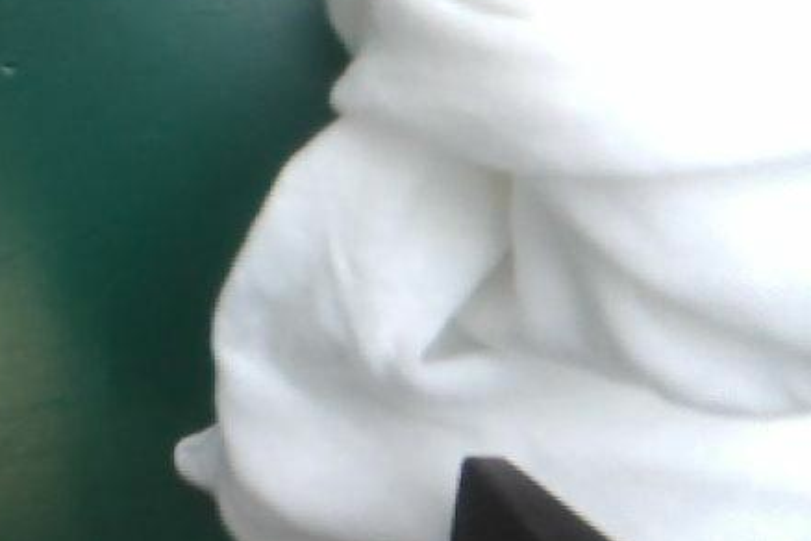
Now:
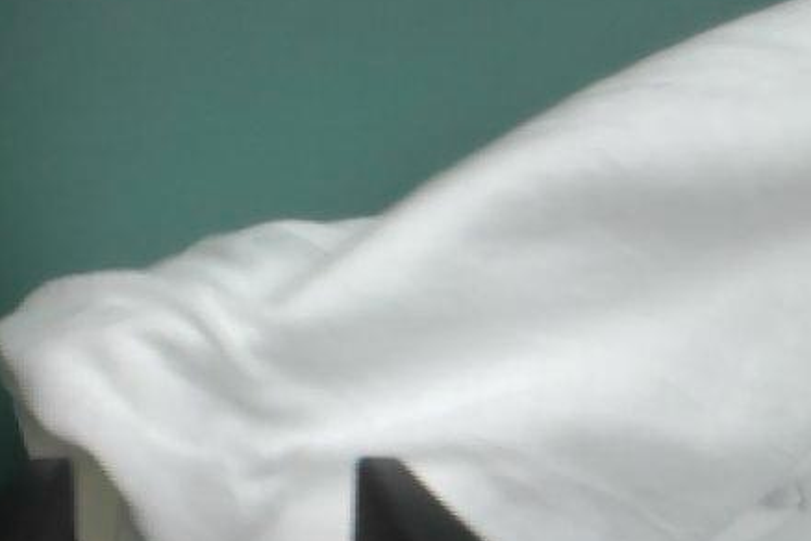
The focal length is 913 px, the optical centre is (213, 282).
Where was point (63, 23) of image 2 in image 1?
out of view
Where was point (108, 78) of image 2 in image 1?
out of view
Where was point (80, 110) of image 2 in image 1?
out of view
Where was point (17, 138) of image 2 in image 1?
out of view
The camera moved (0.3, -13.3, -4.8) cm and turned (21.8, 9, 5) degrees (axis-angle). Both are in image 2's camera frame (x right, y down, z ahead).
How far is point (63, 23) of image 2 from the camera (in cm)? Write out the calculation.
In image 1: out of view, so can't triangulate
Estimated depth ≈ 23.8 cm
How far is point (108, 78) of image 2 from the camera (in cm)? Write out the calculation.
In image 1: out of view, so can't triangulate
Estimated depth ≈ 23.7 cm
